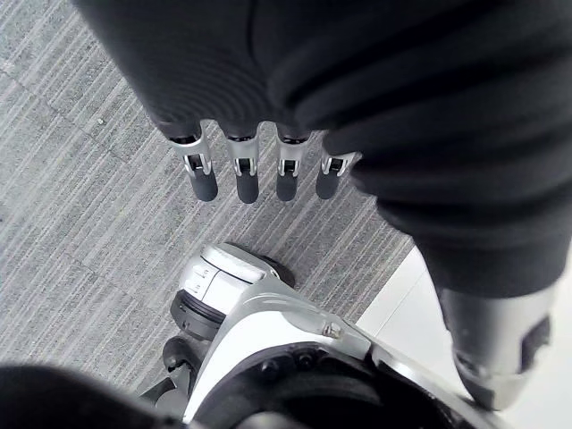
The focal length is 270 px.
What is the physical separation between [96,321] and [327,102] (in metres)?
0.670

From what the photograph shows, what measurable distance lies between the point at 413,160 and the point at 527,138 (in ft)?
0.068

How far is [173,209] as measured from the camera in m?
0.546

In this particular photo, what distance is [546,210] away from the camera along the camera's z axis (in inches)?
2.37

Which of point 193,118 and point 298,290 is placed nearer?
point 193,118

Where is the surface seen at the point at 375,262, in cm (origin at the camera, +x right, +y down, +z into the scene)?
(18.2, 8.9, 60.4)

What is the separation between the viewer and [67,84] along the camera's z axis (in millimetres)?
507

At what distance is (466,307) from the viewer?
0.079 m

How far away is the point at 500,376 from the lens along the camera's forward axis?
0.104 meters

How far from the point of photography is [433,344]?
450mm

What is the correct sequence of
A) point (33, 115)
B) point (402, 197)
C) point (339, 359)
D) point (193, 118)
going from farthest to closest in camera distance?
point (33, 115), point (339, 359), point (193, 118), point (402, 197)

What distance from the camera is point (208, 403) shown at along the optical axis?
0.381ft

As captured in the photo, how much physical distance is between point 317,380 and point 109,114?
614 millimetres

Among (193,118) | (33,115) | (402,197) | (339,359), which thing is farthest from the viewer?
(33,115)

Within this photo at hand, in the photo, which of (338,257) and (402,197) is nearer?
(402,197)

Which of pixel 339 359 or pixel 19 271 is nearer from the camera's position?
pixel 339 359

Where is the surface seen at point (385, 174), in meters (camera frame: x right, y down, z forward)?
(0.022, -0.012, 0.067)

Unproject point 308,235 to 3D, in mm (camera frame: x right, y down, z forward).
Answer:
(31, 28, 582)

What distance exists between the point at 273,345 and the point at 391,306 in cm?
52.8

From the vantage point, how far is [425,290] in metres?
0.546

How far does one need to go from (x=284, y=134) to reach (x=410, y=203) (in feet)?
0.396

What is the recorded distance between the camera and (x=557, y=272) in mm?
77

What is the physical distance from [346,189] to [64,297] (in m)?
0.611
